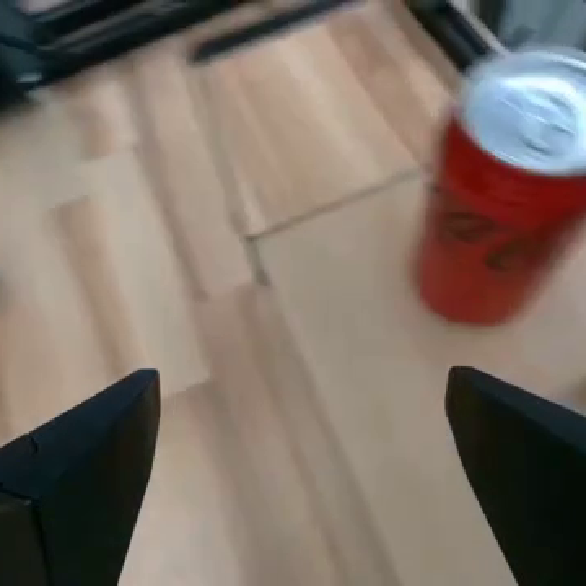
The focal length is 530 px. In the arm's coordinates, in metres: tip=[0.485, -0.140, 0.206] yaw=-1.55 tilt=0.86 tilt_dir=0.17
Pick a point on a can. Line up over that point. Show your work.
Can: pixel (541, 137)
Spot straight below the gripper: (343, 501)
Gap right in the image ≈ 0.076 m
Gap up in the image ≈ 0.091 m
Image right, in the arm's axes = (cos(yaw), sin(yaw)) = (cos(-1.55), sin(-1.55)) = (0.021, -1.000)
Image up, in the arm's axes = (-sin(yaw), cos(yaw)) = (1.000, 0.021)
Move = gap right × image right + gap up × image up = 0.076 × (0.021, -1.000) + 0.091 × (1.000, 0.021) = (0.093, -0.074) m
Goal = tip + move = (0.485, -0.140) + (0.093, -0.074) = (0.578, -0.214) m
Length of the move = √(0.093² + (-0.074)²) = 0.119 m
Already lined up (within 0.02 m)? 0.119 ≥ 0.02, so no
